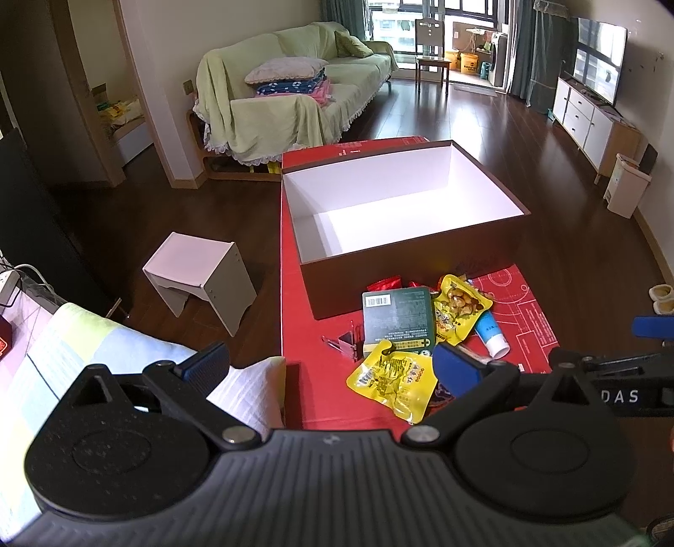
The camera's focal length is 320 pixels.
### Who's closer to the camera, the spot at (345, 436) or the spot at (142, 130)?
The spot at (345, 436)

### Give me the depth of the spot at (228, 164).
About 207.4 centimetres

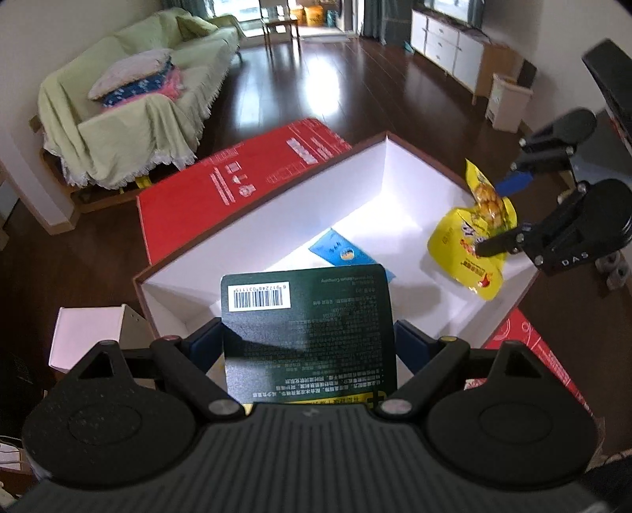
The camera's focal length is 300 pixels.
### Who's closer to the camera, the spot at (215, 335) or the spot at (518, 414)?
The spot at (518, 414)

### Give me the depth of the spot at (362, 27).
About 302.3 centimetres

